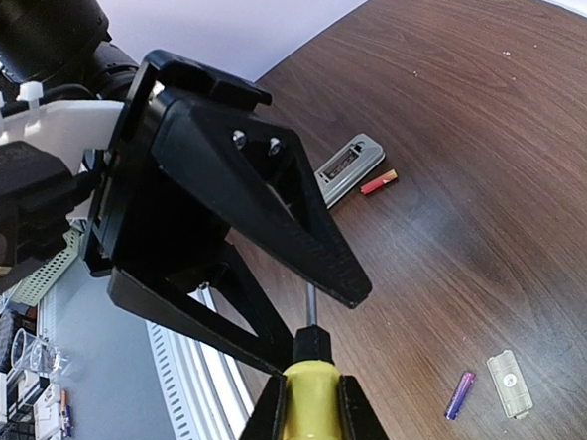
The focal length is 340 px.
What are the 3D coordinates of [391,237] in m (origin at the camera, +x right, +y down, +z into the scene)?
(0.101, 0.018, 0.339)

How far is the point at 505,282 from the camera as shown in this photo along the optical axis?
0.258 metres

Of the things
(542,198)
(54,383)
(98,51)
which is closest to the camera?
(98,51)

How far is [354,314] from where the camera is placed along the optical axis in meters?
0.320

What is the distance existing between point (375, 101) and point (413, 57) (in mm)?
104

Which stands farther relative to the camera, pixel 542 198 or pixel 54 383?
pixel 54 383

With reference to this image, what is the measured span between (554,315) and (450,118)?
256 millimetres

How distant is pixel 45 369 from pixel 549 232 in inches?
34.15

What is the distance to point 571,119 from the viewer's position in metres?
0.280

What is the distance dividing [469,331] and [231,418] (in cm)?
26.4

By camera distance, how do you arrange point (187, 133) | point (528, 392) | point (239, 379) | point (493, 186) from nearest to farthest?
point (187, 133) → point (528, 392) → point (493, 186) → point (239, 379)

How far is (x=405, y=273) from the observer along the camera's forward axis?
314 mm

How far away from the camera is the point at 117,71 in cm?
14.3

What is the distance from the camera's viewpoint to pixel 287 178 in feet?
0.431

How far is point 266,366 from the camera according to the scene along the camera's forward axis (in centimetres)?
11.3

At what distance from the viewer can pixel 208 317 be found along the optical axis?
0.387 ft

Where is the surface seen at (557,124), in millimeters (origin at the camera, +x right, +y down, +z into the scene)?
(298, -107, 287)

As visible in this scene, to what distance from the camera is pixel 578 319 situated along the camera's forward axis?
0.206 metres

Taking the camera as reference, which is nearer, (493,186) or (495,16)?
(493,186)

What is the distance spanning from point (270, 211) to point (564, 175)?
0.331 m

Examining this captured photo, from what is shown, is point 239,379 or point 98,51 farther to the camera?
point 239,379

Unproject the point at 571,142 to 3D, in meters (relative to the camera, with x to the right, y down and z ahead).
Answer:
(0.301, -0.083, 0.271)

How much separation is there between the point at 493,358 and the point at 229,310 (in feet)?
0.964
